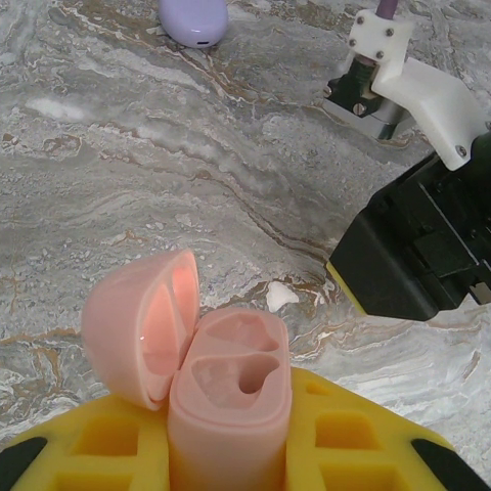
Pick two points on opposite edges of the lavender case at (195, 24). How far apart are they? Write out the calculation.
True size ≈ 4.6 cm
Edges: (162, 24), (227, 24)
Size in pixels = 227 − 162 = 65 px
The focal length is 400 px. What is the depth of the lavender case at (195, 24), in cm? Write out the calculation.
Distance = focal length × true size / size in pixels = 400 × 4.6 / 65 = 28.3 cm
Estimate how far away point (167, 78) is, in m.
0.274
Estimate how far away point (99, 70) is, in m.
0.262
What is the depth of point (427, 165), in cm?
17.0
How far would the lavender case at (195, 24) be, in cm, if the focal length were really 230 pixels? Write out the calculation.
Distance = focal length × true size / size in pixels = 230 × 4.6 / 65 = 16.3 cm
